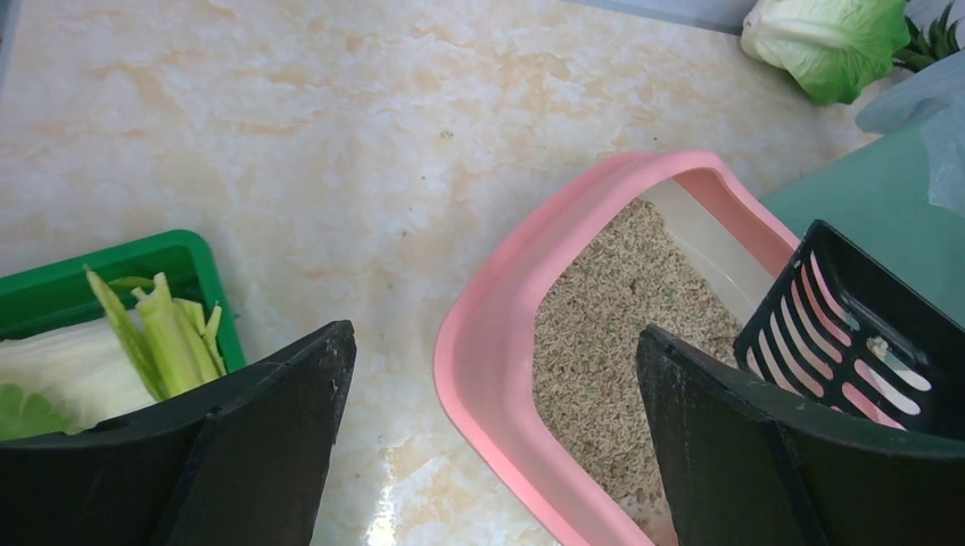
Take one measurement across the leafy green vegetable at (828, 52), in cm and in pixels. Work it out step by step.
True size ~ 15.5 cm
Edge pixels: (747, 52), (895, 52)
Size in the image = 895 - 747 = 148 px
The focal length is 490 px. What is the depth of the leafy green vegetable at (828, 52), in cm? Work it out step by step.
Distance = focal length * true size / size in the image = 490 * 15.5 / 148 = 51.3 cm
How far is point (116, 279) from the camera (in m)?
0.330
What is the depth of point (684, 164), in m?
0.326
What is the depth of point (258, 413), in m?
0.091
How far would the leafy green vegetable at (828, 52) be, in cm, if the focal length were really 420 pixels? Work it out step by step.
Distance = focal length * true size / size in the image = 420 * 15.5 / 148 = 44.0 cm
